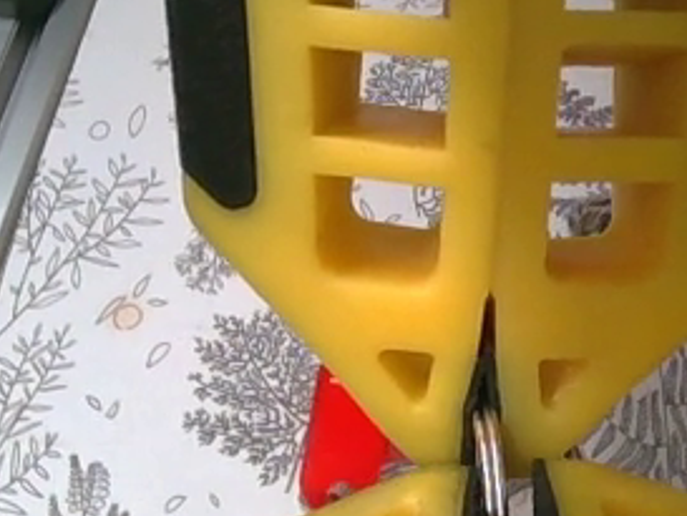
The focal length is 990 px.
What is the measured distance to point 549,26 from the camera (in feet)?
0.234

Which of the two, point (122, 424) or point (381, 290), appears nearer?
point (381, 290)

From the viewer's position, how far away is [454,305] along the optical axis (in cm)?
8.4

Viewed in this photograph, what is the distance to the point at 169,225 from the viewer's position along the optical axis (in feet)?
0.982

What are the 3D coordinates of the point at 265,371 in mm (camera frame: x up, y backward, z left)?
(-30, -281, 20)

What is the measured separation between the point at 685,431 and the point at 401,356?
0.211 meters

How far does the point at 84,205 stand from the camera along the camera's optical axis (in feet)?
0.989

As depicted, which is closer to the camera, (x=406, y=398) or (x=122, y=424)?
(x=406, y=398)

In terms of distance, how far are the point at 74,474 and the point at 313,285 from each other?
201 millimetres

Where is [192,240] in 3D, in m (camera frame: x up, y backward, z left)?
(0.006, -0.298, 0.043)

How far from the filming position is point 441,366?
88 millimetres

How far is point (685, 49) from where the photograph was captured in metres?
0.071

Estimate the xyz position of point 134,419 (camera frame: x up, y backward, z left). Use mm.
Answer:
(-41, -275, 53)

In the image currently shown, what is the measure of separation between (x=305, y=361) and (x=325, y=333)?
7.74 inches

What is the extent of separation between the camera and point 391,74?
32.6 centimetres

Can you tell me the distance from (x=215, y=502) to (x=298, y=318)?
0.623 feet

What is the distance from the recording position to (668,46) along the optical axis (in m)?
0.071

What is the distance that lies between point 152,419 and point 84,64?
11.9 cm

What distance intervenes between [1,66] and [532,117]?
28.1 centimetres

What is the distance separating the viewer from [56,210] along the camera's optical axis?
0.300 metres

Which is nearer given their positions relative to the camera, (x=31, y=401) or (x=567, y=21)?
(x=567, y=21)
